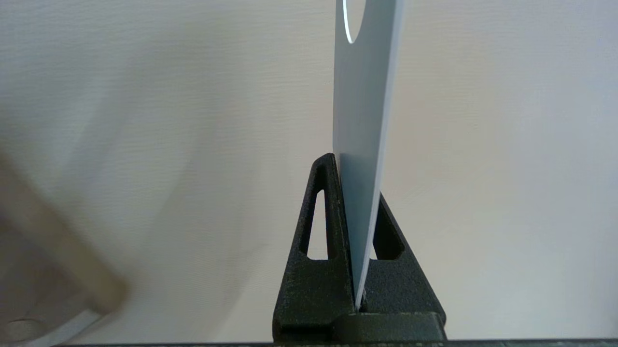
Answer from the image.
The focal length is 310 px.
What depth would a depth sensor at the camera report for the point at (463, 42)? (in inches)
9.4

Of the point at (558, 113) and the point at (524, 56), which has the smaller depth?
point at (524, 56)

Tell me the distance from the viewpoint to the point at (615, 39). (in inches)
12.4

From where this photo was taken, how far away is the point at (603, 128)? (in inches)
14.0

